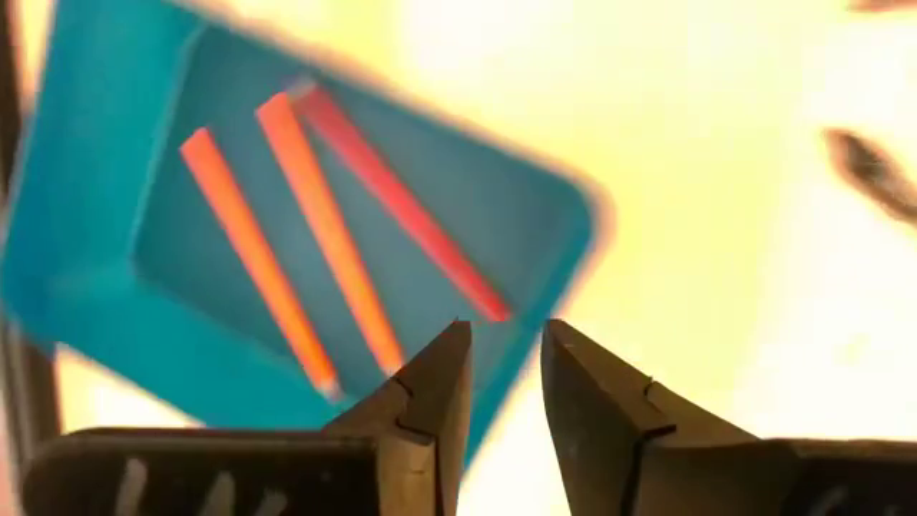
Operator: What's the z-distance of the blue tray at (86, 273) from the camera in cm?
Robot: 26.5 centimeters.
Operator: Camera view: the blue tray left or right of the gripper?
Robot: Left.
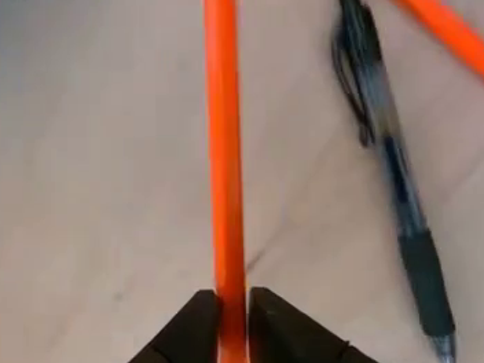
Operator: What's the z-distance of the held pencil at (222, 149) from the camera in cm?
Robot: 9.5 centimeters.
